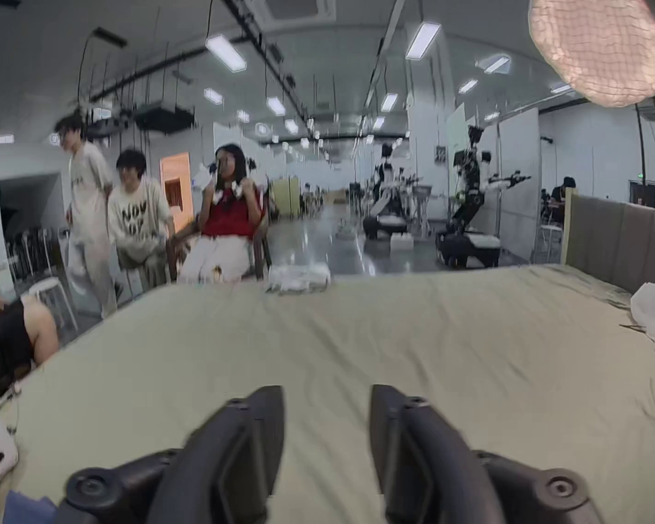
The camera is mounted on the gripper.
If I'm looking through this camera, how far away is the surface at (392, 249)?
The depth is 353 cm.
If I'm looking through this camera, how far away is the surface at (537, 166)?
The depth is 208 cm.
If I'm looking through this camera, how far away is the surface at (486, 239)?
The depth is 245 cm.
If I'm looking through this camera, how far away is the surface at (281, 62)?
The depth is 580 cm.
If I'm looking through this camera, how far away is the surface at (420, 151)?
The depth is 551 cm.
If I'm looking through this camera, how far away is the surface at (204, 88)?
The depth is 604 cm.
